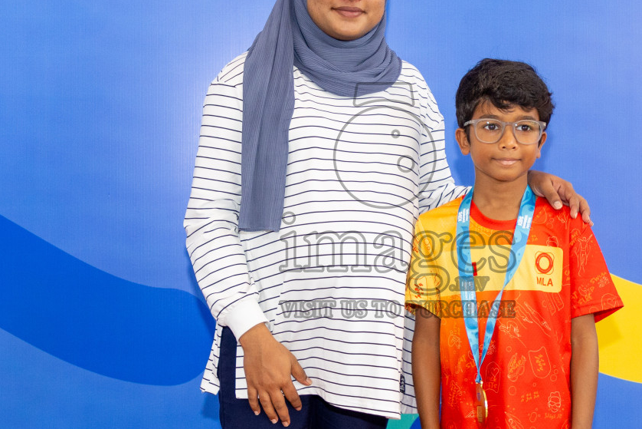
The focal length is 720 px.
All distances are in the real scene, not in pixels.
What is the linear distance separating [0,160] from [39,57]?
10.6 inches

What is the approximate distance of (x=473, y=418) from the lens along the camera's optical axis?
1.29 meters

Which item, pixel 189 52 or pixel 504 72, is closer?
pixel 504 72

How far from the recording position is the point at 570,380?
1.30 m

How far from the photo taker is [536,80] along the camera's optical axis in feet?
4.27

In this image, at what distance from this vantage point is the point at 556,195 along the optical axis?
1.33m

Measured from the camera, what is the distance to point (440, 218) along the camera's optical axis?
135 centimetres

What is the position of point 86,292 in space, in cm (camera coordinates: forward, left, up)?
(185, 57, -19)

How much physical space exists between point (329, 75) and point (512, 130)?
36 centimetres

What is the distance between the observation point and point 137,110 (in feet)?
6.04

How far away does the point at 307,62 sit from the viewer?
1378 mm

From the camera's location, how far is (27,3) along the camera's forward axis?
72.3 inches

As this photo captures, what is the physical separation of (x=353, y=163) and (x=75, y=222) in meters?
0.86

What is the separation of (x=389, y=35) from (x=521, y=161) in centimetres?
65

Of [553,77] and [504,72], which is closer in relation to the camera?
[504,72]

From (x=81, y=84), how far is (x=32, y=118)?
0.15 metres

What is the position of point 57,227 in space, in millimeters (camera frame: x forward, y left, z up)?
(1852, 642, -31)

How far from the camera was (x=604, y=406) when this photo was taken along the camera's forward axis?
1.78 meters

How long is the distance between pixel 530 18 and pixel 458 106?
0.54m

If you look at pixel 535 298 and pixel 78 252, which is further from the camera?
pixel 78 252

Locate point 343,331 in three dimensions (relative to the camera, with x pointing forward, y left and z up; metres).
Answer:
(1.29, -0.04, -0.21)
